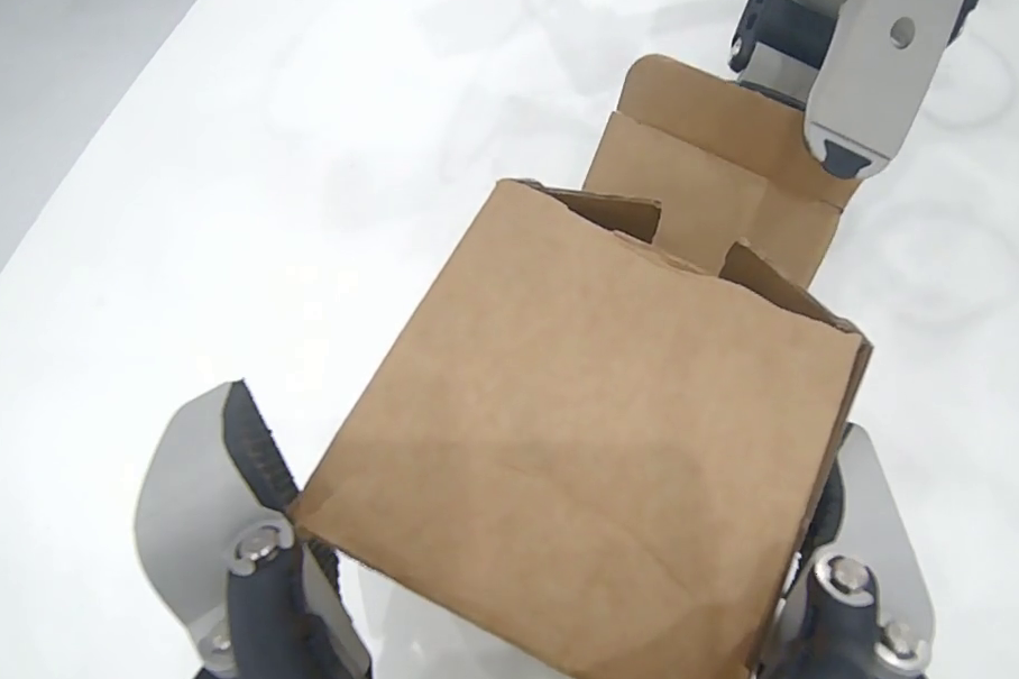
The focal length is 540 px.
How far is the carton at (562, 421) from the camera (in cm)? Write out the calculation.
True size: about 8.0 cm
Opposite edges: (399, 337), (795, 542)
Apparent size = sqrt((795 - 399)^2 + (542 - 337)^2) = 446 px
Distance from the camera = focal length * true size / apparent size = 540 * 8.0 / 446 = 9.7 cm
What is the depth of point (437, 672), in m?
0.153
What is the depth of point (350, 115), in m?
0.217
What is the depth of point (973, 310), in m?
0.197
